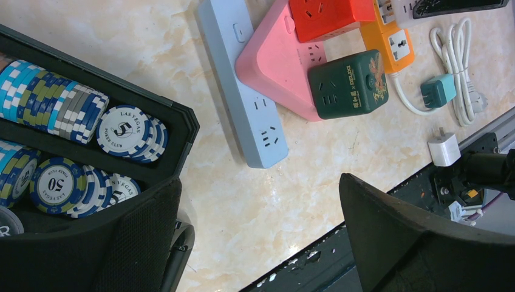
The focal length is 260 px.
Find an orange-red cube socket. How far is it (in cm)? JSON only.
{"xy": [326, 18], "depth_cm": 24.0}
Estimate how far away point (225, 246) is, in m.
0.295
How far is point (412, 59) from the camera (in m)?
0.362
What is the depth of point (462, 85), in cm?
42.8
